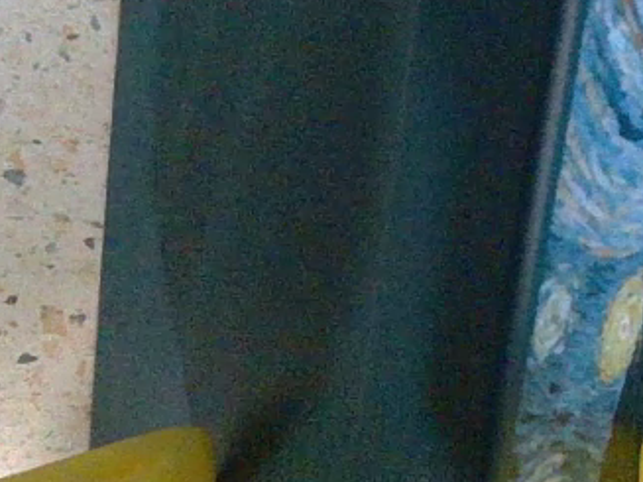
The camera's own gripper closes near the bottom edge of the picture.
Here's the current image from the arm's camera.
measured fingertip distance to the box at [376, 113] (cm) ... 4.6
